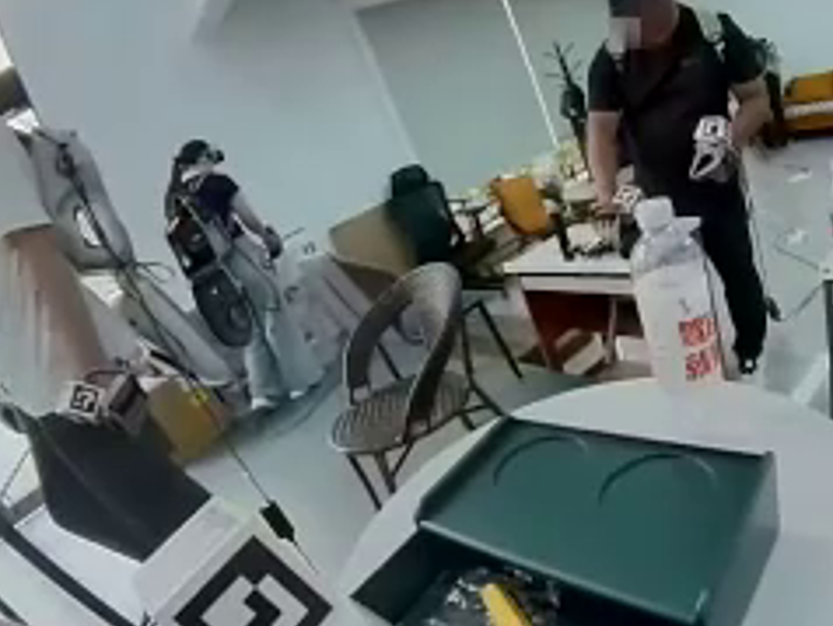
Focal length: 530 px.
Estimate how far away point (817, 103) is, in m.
4.668
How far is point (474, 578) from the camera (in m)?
0.420
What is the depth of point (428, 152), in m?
4.223
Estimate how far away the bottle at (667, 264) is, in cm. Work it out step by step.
Physical size: about 16.3 cm
Endpoints: (655, 197), (690, 383)
Size in the image = sqrt((690 - 655)^2 + (383 - 197)^2) = 189 px
Depth = focal length * physical size / size in the image = 530 * 16.3 / 189 = 45.7 cm
